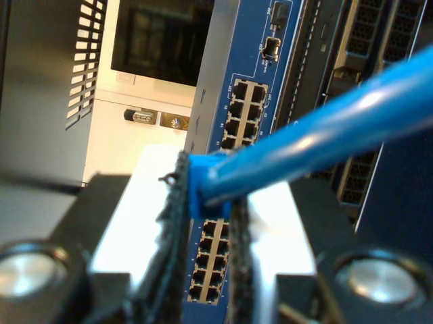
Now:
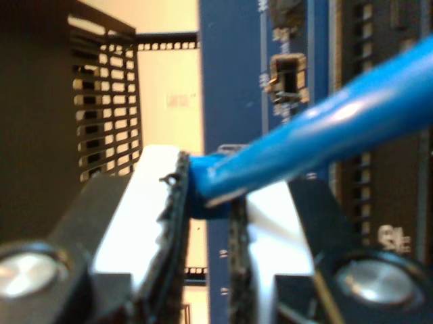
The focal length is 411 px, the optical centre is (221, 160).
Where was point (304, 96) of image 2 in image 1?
[276, 58]
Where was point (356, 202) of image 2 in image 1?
[289, 110]
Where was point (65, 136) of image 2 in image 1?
[71, 46]
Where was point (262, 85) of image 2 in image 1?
[259, 49]
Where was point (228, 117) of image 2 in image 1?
[240, 60]
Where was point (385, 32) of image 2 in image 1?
[316, 39]
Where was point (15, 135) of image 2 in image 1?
[55, 38]
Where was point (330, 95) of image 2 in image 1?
[287, 60]
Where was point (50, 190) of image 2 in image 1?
[59, 84]
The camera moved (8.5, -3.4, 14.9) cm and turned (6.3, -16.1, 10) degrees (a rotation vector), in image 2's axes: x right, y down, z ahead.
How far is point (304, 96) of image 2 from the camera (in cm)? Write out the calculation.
In image 1: (276, 58)
Lens distortion: small
Corrected for the turn = (276, 58) rotated by (-6.3, 16.1, -10) degrees = (382, 80)
Shift in x = 382 - 304 = 78 px
Pixels from centre = 382 - 221 = 161 px
Depth = (focal length * move right - pixels from centre * move ahead) / shift = (411 * 8.5 - 161 * 14.9) / 78 = (3493.5 - 2398.9) / 78 = 1094.6 / 78 = 14.0 cm
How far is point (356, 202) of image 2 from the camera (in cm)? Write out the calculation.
In image 1: (289, 110)
Lens distortion: small
Corrected for the turn = (289, 110) rotated by (-6.3, 16.1, -10) degrees = (408, 131)
Shift in y = 131 - 202 = -71 px
Pixels from centre = 131 - 160 = -29 px
Depth = (focal length * move down - pixels from centre * move ahead) / shift = (411 * (-3.4) - (-29) * 14.9) / (-71) = (-1397.4 - (-432.1)) / (-71) = -965.3 / (-71) = 13.6 cm
